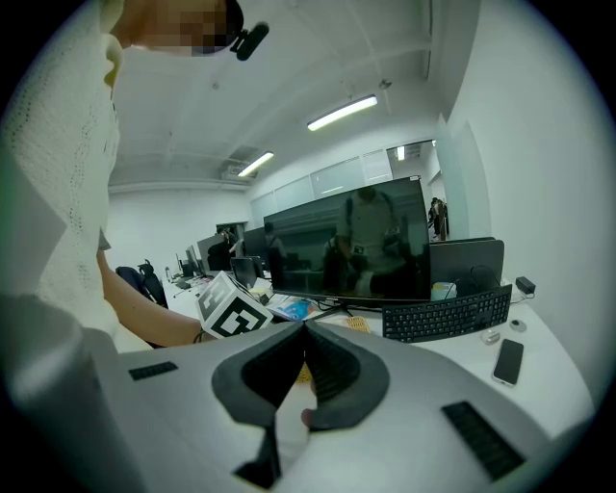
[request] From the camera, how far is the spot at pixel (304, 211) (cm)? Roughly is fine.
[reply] Its depth is about 53 cm.
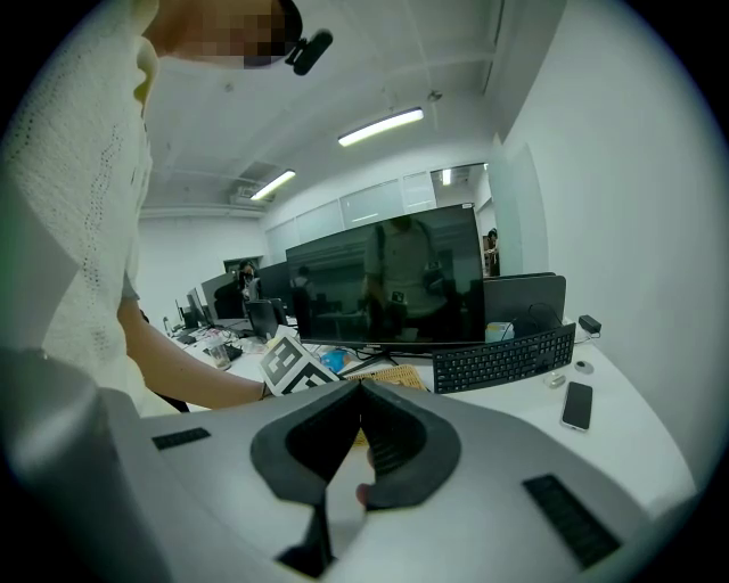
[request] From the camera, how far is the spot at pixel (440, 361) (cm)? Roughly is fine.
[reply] Its depth is about 38 cm.
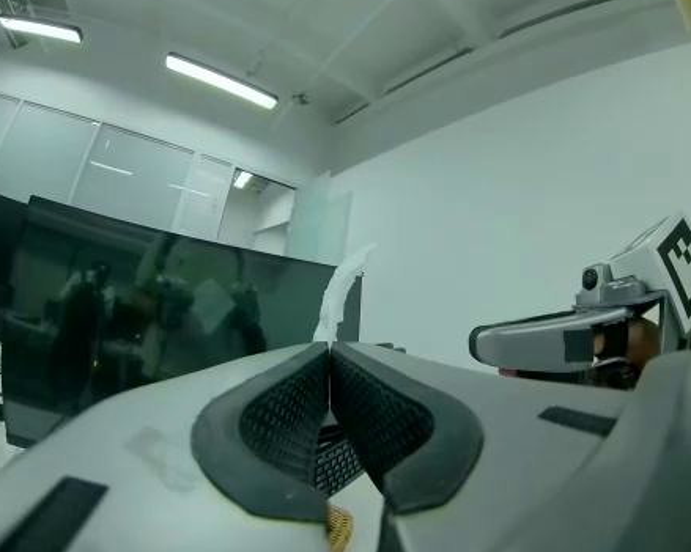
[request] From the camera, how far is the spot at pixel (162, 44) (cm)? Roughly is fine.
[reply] Its depth is about 148 cm.
